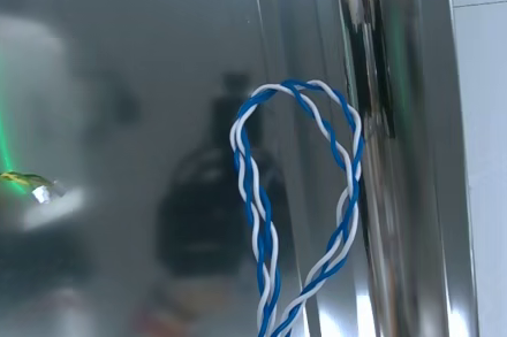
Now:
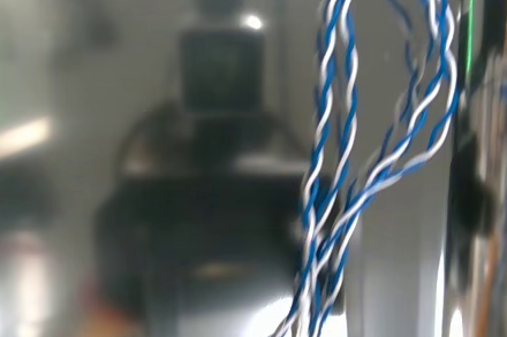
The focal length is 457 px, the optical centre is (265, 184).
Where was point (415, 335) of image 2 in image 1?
[356, 325]
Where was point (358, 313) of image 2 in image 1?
[313, 311]
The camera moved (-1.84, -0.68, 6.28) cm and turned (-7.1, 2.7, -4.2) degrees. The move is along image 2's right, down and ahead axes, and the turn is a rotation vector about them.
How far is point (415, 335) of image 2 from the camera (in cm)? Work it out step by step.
In image 1: (356, 325)
Lens distortion: small
Without the rotation = (356, 325) rotated by (7.1, -2.7, 4.2) degrees = (323, 269)
Parallax in x = 323 - 415 = -92 px
Pixels from centre = 323 - 265 = 58 px
Depth = (focal length * move right - pixels from centre * move ahead) / parallax = (457 * (-1.84) - 58 * 6.28) / (-92) = (-840.88 - 364.24) / (-92) = -1205.12 / (-92) = 13.1 cm
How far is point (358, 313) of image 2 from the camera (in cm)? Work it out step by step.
In image 1: (313, 311)
Lens distortion: small
Without the rotation = (313, 311) rotated by (7.1, -2.7, 4.2) degrees = (283, 254)
Parallax in x = 283 - 358 = -75 px
Pixels from centre = 283 - 265 = 18 px
Depth = (focal length * move right - pixels from centre * move ahead) / parallax = (457 * (-1.84) - 18 * 6.28) / (-75) = (-840.88 - 113.04) / (-75) = -953.92 / (-75) = 12.7 cm
